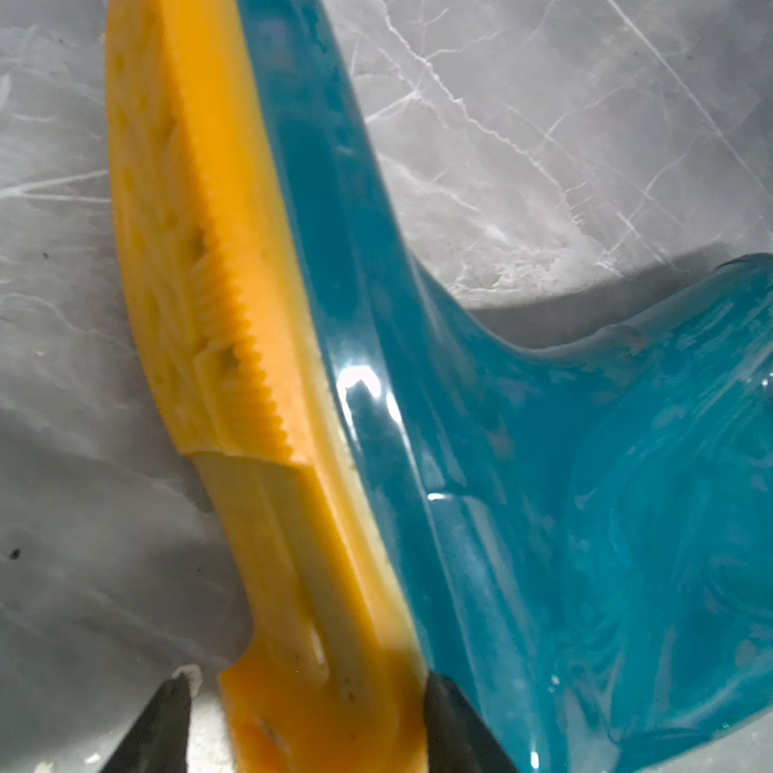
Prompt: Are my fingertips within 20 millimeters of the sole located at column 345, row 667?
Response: yep

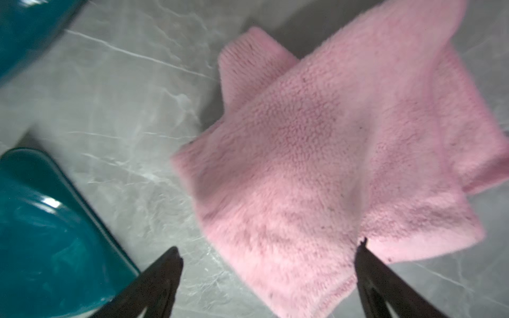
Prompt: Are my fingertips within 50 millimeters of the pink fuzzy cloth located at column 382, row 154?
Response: nope

